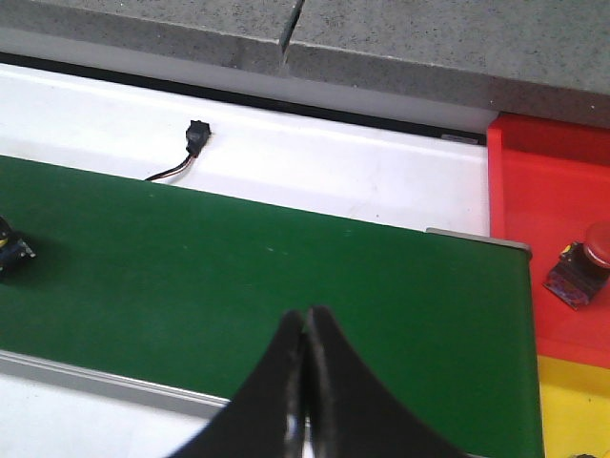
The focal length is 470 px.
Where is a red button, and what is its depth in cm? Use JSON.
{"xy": [598, 233], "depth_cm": 35.1}
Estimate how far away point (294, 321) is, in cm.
10.4
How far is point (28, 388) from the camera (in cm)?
34.9
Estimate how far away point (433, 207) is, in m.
0.45
